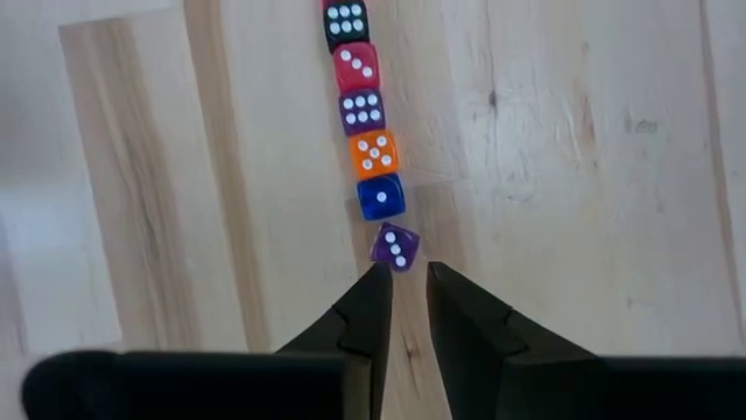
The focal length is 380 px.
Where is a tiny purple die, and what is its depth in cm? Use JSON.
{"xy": [398, 240], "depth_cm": 12.2}
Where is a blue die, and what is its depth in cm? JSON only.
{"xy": [379, 190], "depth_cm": 12.0}
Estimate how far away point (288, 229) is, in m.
0.13
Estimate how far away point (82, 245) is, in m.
0.13
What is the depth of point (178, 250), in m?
0.13
